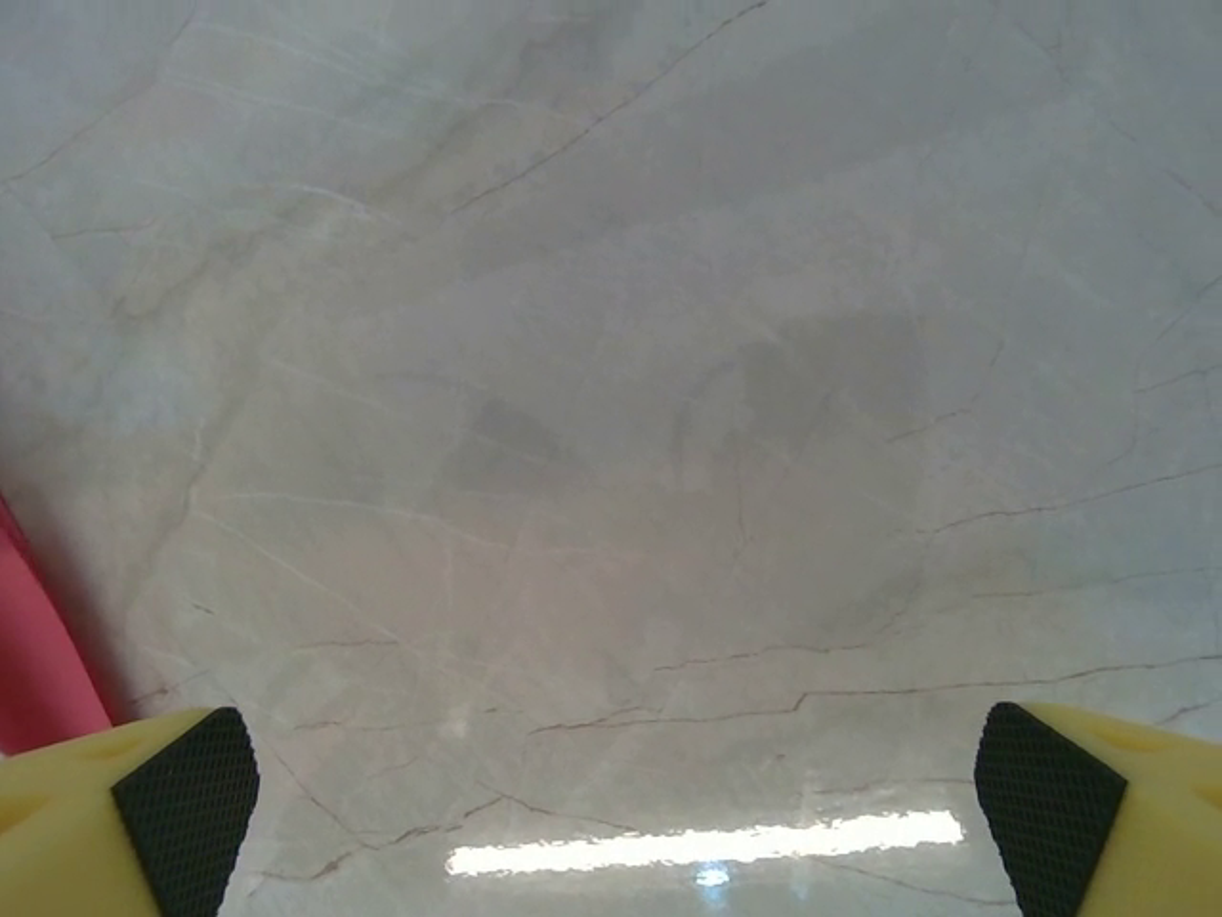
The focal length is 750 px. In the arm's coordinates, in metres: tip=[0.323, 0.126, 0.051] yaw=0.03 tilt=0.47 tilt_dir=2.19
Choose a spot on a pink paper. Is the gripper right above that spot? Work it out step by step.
Pink paper: at (29, 660)
Where the gripper would land: (676, 643)
Offset right in the image ≈ -0.151 m
Offset up in the image ≈ -0.014 m
Image right, in the arm's axes = (cos(yaw), sin(yaw)) = (cos(0.03), sin(0.03)) = (1.000, 0.030)
Image up, in the arm's axes = (-sin(yaw), cos(yaw)) = (-0.030, 1.000)
Move = offset right × image right + offset up × image up = -0.151 × (1.000, 0.030) + (-0.014) × (-0.030, 1.000) = (-0.151, -0.019) m
Target = tip + move = (0.323, 0.126) + (-0.151, -0.019) = (0.172, 0.107) m
Length of the move = √((-0.151)² + (-0.019)²) = 0.152 m
Lined up (within 0.02 m)? 0.152 ≥ 0.02, so no
